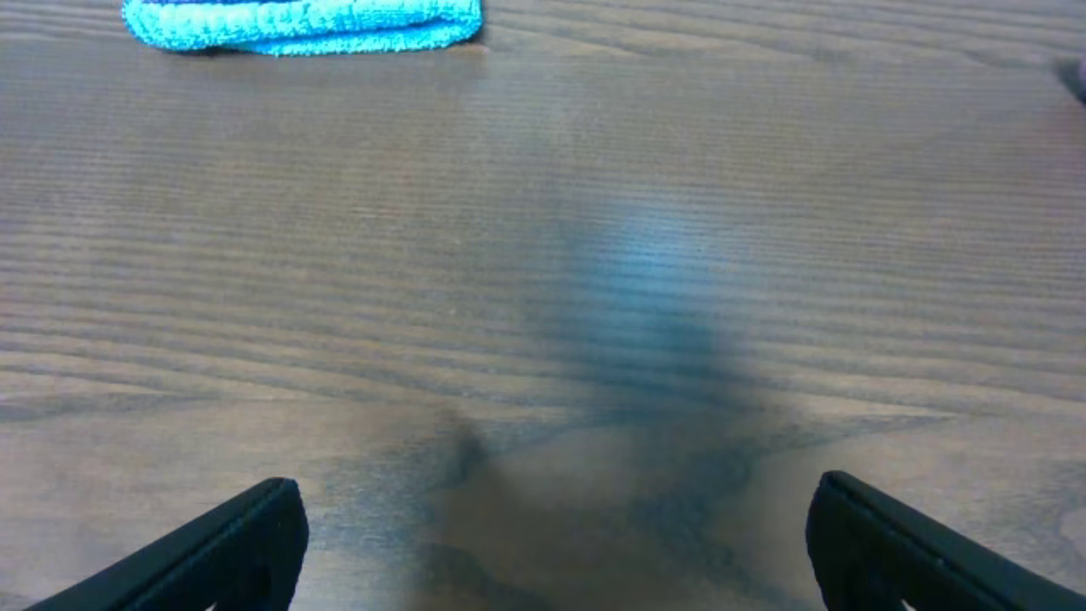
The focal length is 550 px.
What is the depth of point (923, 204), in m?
0.23
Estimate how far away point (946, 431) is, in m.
0.18
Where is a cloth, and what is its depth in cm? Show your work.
Pixel: (274, 26)
Opposite edges: (129, 28), (479, 28)
Apparent size = 479 − 129 = 350 px
Physical size ≈ 15.9 cm
Depth = focal length × physical size ÷ apparent size = 550 × 15.9 ÷ 350 = 25.0 cm
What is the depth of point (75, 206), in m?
0.22
